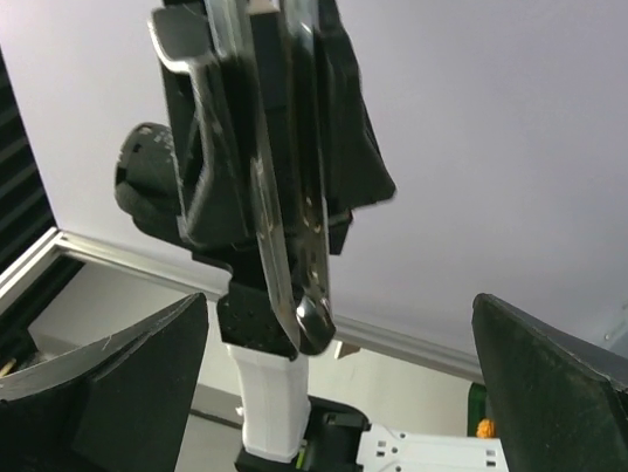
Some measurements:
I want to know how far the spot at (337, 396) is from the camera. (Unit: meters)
2.577 m

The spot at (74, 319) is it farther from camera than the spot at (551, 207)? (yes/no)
yes

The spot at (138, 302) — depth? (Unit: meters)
2.860 m

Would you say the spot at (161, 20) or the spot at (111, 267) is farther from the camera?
the spot at (111, 267)

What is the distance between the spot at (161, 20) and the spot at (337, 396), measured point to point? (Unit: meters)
2.601 m

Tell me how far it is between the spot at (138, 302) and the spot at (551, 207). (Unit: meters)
2.715 m

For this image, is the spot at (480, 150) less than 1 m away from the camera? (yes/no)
yes

